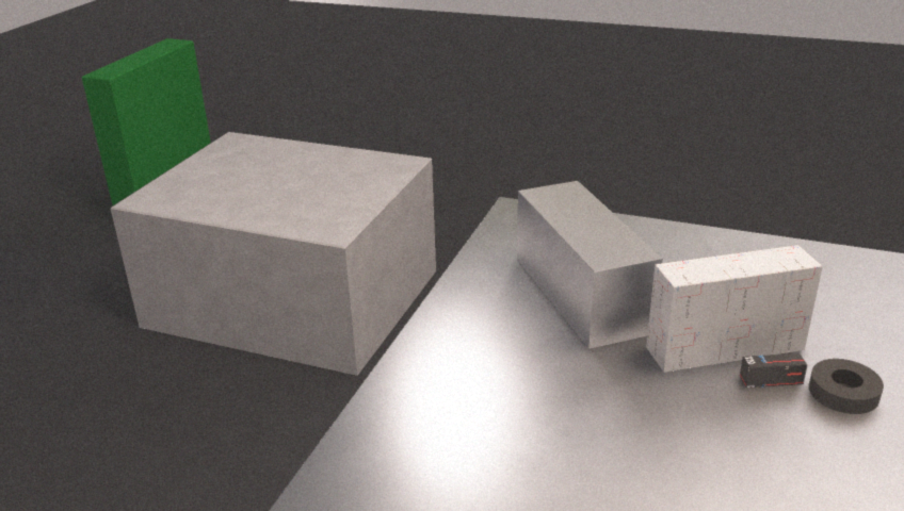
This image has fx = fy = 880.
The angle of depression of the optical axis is 30°.
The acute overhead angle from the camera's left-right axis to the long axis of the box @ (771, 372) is 3°.
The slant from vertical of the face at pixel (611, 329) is 0°.
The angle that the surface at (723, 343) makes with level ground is 90°.
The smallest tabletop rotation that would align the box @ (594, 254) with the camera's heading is 18°.
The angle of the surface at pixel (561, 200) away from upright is 90°.
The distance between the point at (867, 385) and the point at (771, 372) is 96mm.
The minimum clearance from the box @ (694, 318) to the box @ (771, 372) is 26mm.
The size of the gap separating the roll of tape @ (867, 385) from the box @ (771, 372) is 5mm.
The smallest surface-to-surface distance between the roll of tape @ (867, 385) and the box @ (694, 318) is 43mm.
